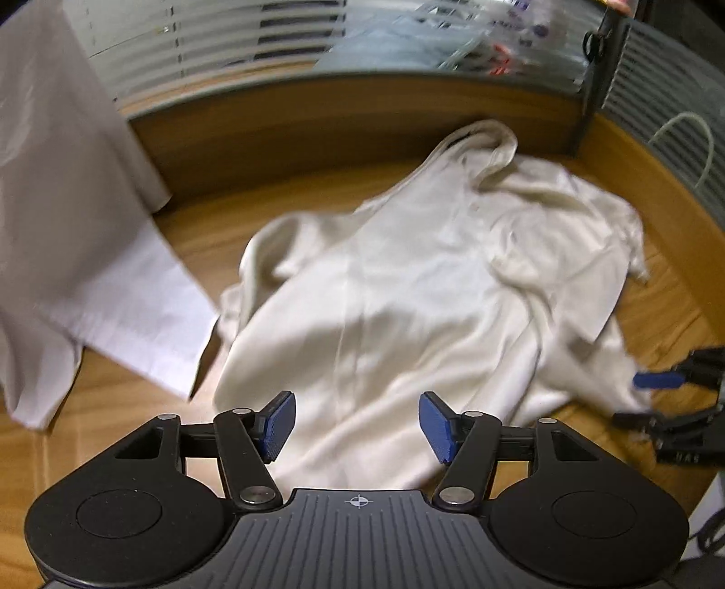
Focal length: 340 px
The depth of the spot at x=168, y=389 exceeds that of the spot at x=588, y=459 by 0.17m.
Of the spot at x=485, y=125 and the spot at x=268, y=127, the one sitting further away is the spot at x=485, y=125.
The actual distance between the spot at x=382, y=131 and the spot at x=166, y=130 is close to 0.26m.
